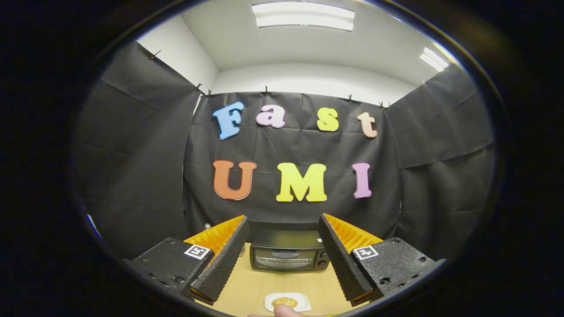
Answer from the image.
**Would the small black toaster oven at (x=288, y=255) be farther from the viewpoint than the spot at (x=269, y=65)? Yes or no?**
No

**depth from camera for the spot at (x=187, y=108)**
85.9 cm

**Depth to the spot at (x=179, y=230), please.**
65.2 cm

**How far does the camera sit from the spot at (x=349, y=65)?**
173.3 cm

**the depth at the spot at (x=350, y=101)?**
120.7 cm

